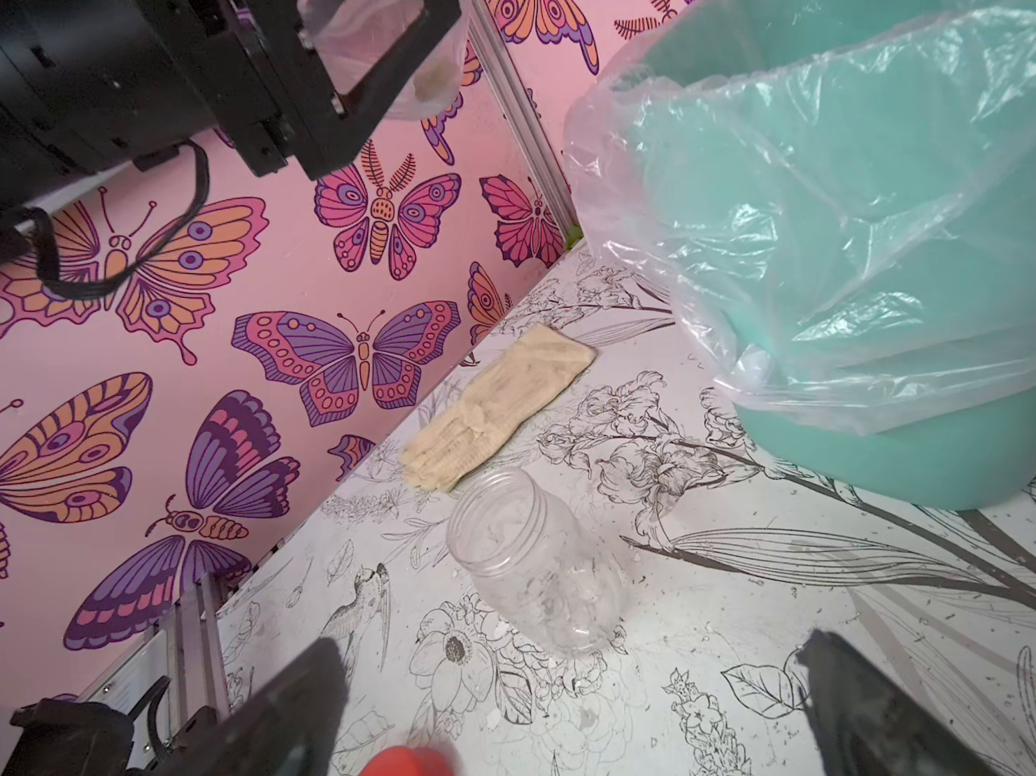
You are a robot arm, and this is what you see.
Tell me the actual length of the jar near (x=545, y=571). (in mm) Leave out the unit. 136
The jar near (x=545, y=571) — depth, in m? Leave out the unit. 0.274
